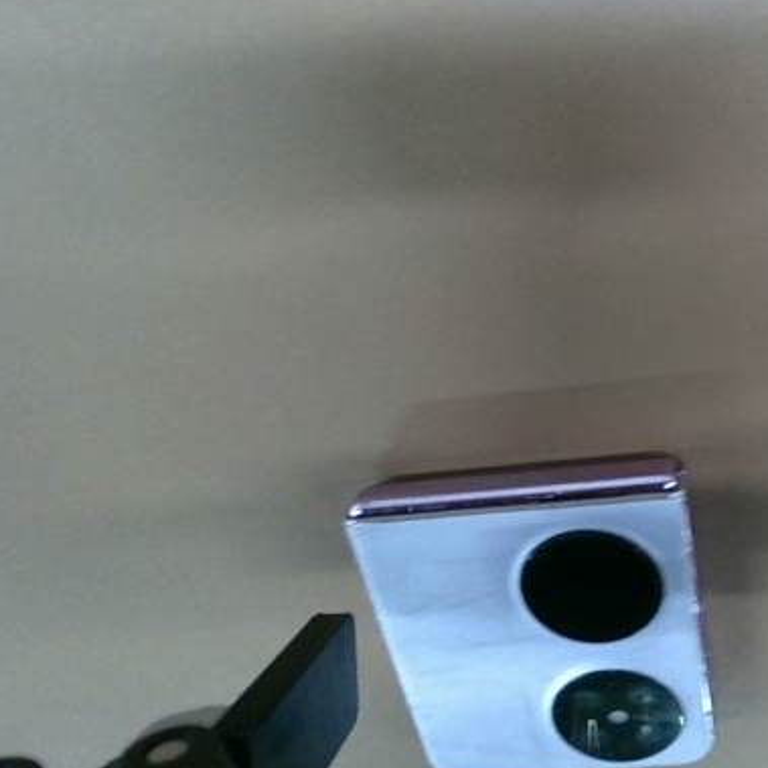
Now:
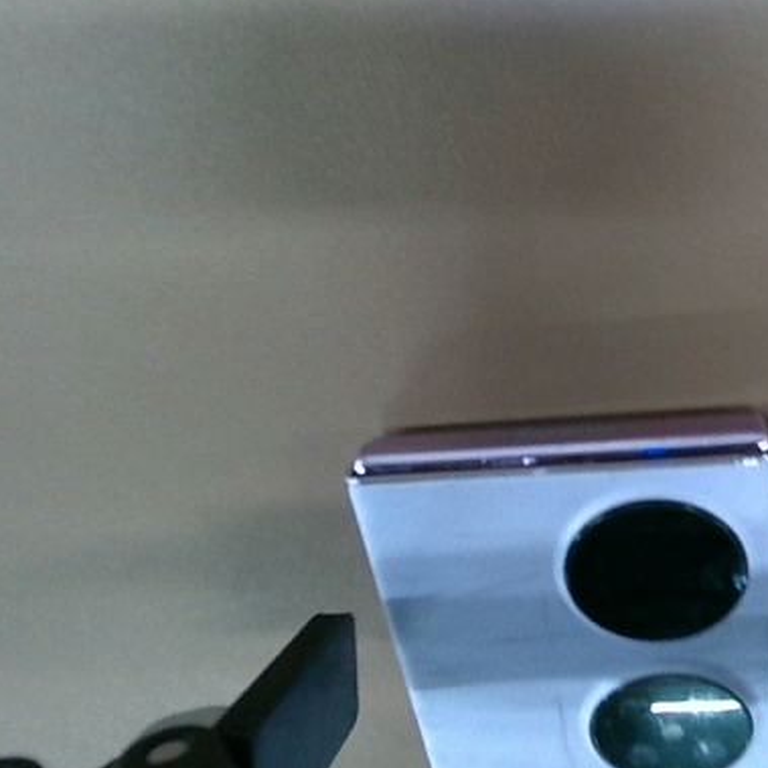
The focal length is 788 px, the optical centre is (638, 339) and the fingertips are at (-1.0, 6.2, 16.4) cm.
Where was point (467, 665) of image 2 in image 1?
[448, 666]
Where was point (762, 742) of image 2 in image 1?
[693, 726]
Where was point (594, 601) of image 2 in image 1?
[546, 612]
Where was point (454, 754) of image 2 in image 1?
[445, 741]
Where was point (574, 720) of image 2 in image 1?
[538, 709]
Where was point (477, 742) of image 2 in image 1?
[462, 730]
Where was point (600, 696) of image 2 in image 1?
[557, 689]
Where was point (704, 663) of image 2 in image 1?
[637, 661]
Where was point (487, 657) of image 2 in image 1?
[464, 659]
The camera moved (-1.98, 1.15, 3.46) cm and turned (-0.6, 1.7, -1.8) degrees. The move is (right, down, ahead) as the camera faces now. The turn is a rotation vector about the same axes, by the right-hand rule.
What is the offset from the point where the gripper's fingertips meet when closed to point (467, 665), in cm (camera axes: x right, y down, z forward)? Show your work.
Match in image 1: (448, 666)
Lens distortion: small
With the camera's turn undone = (448, 666) rotated by (0.6, -1.7, 1.8) degrees = (414, 652)
Disparity in x = 414 − 467 = -53 px
Pixels from centre = 414 − 638 = -224 px
Depth = (focal length × move right − pixels from centre × move ahead) / disparity = (788 × (-1.98) − (-224) × 3.46) / (-53) = (-1560.24 − (-775.04)) / (-53) = -785.2 / (-53) = 14.8 cm
Right of the camera = (x − centre x) × depth / focal length = (467 − 638) × 14.8 / 788 = -3.2 cm
Down from the camera = (y − centre y) × depth / focal length = (665 − 339) × 14.8 / 788 = 6.1 cm
Offset = (right, down, depth) − fingertips = (-3.2, 6.1, 14.8) − (-1.0, 6.2, 16.4) = (-2.2, -0.1, -1.6) cm
Between the fingers? maybe
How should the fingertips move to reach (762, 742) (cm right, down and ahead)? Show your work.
Match in image 1: (693, 726)
Lens distortion: small
With the camera's turn undone = (693, 726) rotated by (0.6, -1.7, 1.8) degrees = (657, 716)
Disparity in x = 657 − 762 = -105 px
Pixels from centre = 657 − 638 = 19 px
Depth = (focal length × move right − pixels from centre × move ahead) / disparity = (788 × (-1.98) − 19 × 3.46) / (-105) = (-1560.24 − 65.74) / (-105) = -1625.98 / (-105) = 15.5 cm
Right of the camera = (x − centre x) × depth / focal length = (762 − 638) × 15.5 / 788 = 2.4 cm
Down from the camera = (y − centre y) × depth / focal length = (742 − 339) × 15.5 / 788 = 7.9 cm
Offset = (right, down, depth) − fingertips = (2.4, 7.9, 15.5) − (-1.0, 6.2, 16.4) = (3.4, 1.7, -0.9) cm
Between the fingers? maybe
